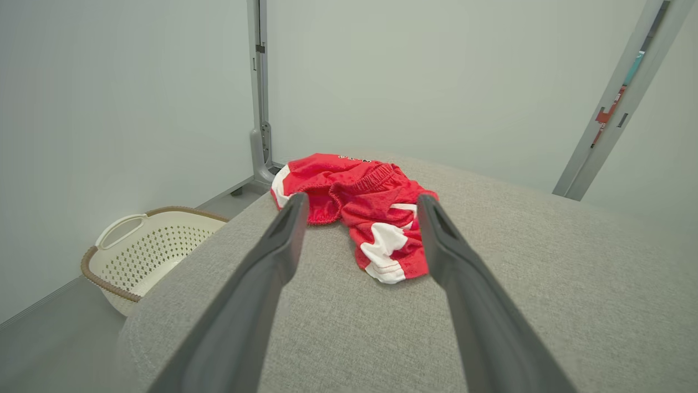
- How far into the scene is the point at (113, 150), counting from the camera? Roughly is fine. Say it as you would aloud.
- Fifty-three centimetres
- Which one's nearer, the basket at pixel (143, 248) or the garment at pixel (362, 210)?
- The garment
- distance from camera to the point at (212, 18)? Roughly is fine. Say it as you would aloud.
- Sixty-four centimetres
- Where along the depth axis is the point at (427, 176), counting from the camera? Roughly is fine. Say it as you would aloud.
- Forty-seven centimetres
- How far is the point at (521, 158) from where the picture was taken? Roughly is fine. Say it as you would aloud.
- Seventy-four centimetres
- Distance from the basket at pixel (143, 248) to the garment at pixel (362, 210)? Roughly is fine. Say it as you would aloud.
- Sixty centimetres
